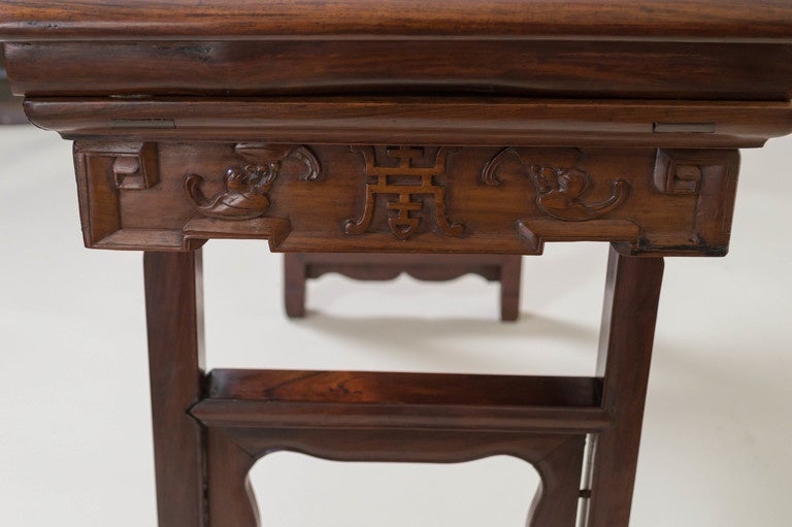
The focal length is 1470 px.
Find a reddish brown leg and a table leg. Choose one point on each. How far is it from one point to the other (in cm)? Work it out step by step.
Reddish brown leg: pixel (509, 288), depth ≈ 214.9 cm
Table leg: pixel (294, 285), depth ≈ 215.1 cm
Difference in the image plane ≈ 31.5 cm
Depth difference = 215.1 − 214.9 = 0.2 cm
Straight-line distance = √(difference in the image plane² + depth difference²) = √(31.5² + 0.2²) = 31.5 cm
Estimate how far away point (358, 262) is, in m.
2.133
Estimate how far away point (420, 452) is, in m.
1.442
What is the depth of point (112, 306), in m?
2.213
